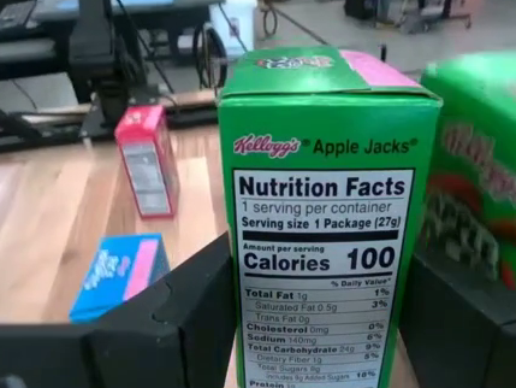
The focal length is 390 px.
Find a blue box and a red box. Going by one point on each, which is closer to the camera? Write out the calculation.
Blue box: pixel (129, 265), depth ≈ 25.9 cm
Red box: pixel (142, 135), depth ≈ 42.8 cm
Depths: 25.9 < 42.8
Answer: blue box
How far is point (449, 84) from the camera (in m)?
0.109
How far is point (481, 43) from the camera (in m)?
3.532
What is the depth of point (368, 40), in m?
3.737
